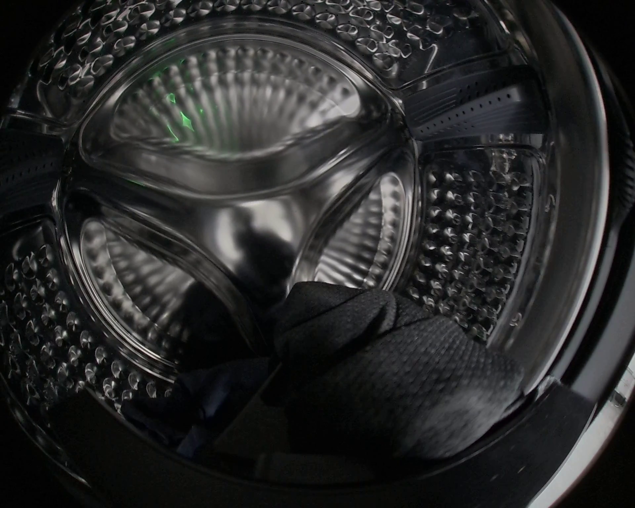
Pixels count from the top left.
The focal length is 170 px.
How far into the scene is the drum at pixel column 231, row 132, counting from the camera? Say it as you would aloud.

twelve centimetres

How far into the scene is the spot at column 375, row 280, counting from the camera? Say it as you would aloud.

thirty centimetres

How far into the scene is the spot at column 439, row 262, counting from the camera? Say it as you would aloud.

twenty-two centimetres

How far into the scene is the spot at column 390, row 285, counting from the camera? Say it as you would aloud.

thirty centimetres

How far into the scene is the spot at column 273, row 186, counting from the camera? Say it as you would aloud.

fourteen centimetres

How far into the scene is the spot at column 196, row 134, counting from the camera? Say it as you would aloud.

eleven centimetres

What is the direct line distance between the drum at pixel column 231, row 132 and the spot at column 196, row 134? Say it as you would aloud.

three centimetres

